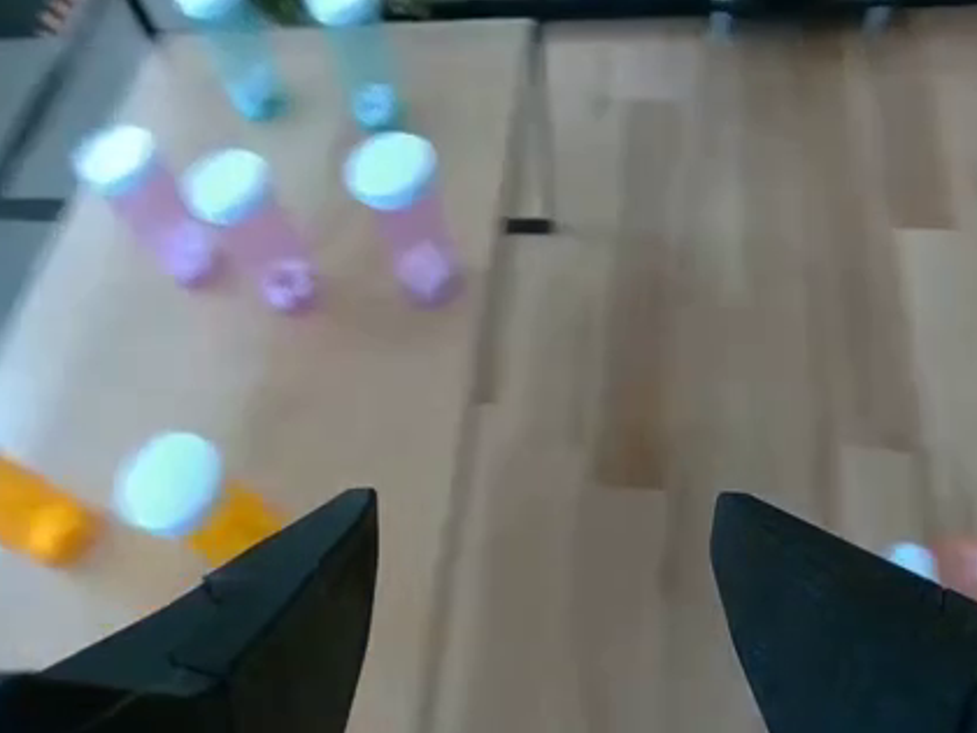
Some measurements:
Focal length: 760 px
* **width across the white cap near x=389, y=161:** 3 centimeters
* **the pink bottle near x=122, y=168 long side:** 6 centimeters
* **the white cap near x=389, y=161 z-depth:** 25 centimeters
